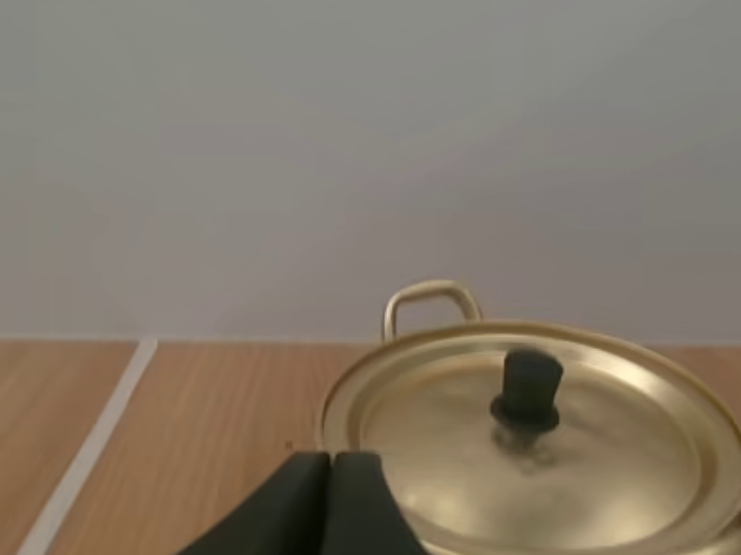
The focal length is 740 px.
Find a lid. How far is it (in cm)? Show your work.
Location: (620, 459)
Opposite edges: (335, 385), (731, 520)
Apparent size = √((731 - 335)² + (520 - 385)²) = 418 px
Physical size ≈ 19.8 cm
Depth = focal length · physical size / apparent size = 740 · 19.8 / 418 = 35.1 cm
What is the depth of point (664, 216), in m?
0.555
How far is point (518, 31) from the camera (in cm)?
49.3
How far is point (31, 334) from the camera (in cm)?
59.6
